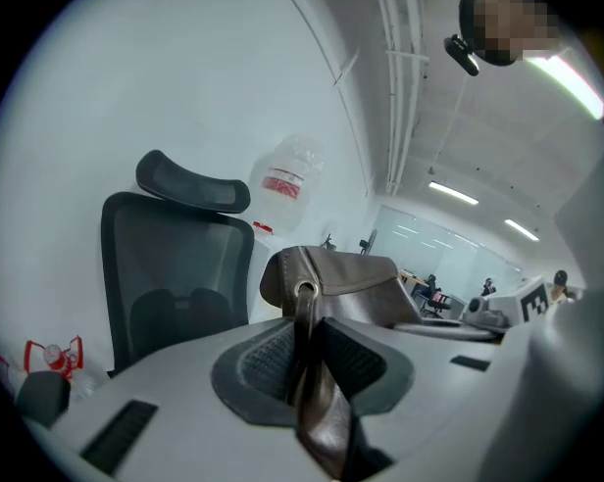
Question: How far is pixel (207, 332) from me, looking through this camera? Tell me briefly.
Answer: The range from the camera to pixel (207, 332) is 0.38 metres.

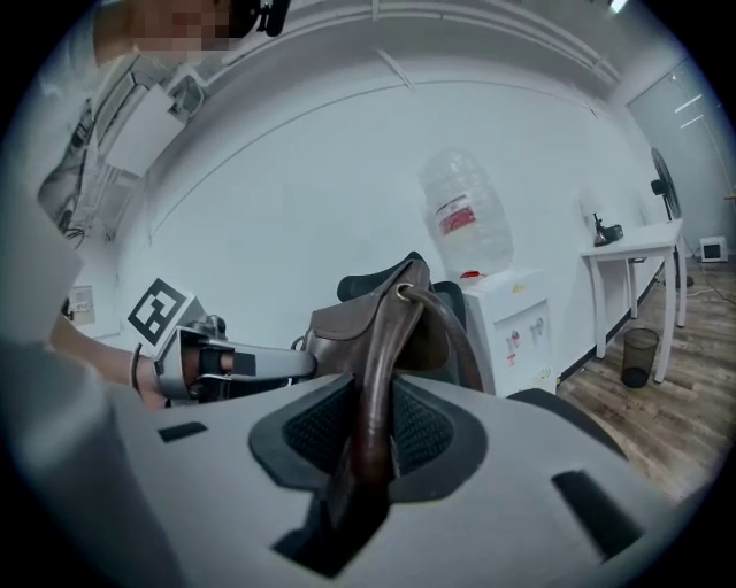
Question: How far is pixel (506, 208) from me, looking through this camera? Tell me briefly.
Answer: The range from the camera to pixel (506, 208) is 0.70 metres.

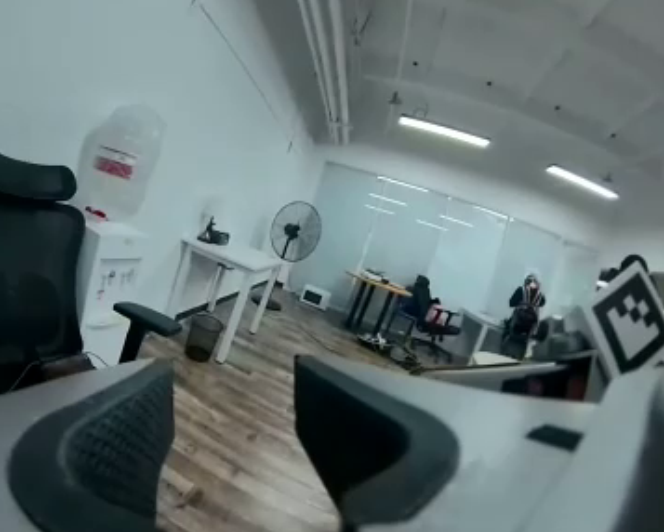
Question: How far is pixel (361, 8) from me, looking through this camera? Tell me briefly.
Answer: The range from the camera to pixel (361, 8) is 2.35 metres.

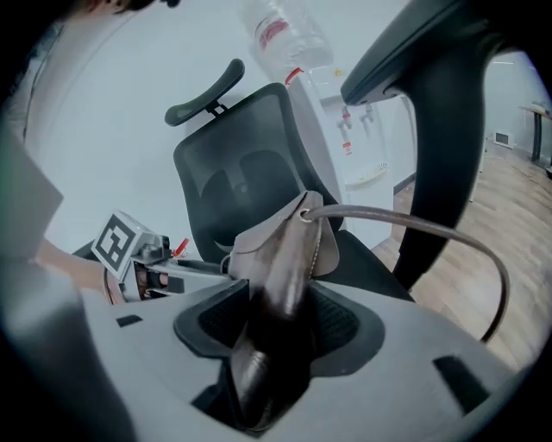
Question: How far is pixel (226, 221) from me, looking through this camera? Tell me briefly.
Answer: The range from the camera to pixel (226, 221) is 0.39 metres.

